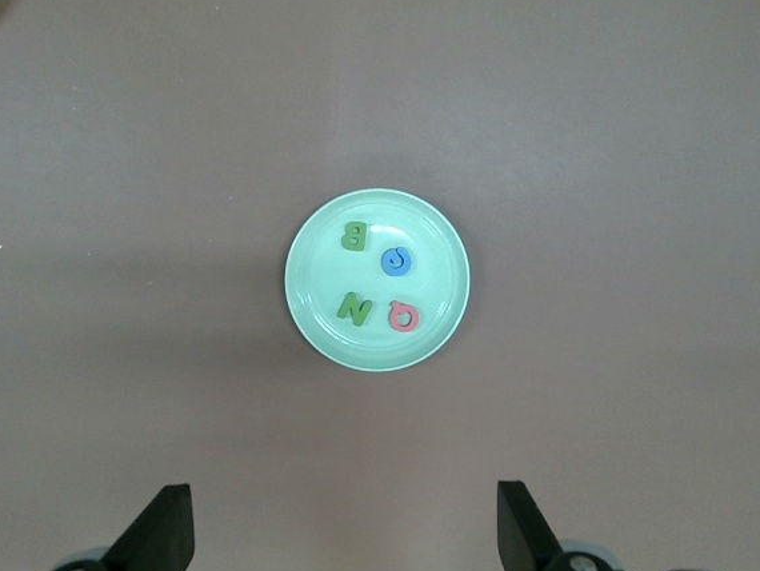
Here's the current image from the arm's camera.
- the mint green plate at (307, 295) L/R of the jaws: Left.
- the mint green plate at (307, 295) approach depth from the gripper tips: 16.3 in.
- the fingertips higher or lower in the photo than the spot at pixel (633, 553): Higher.
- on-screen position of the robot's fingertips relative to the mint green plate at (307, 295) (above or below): Below.
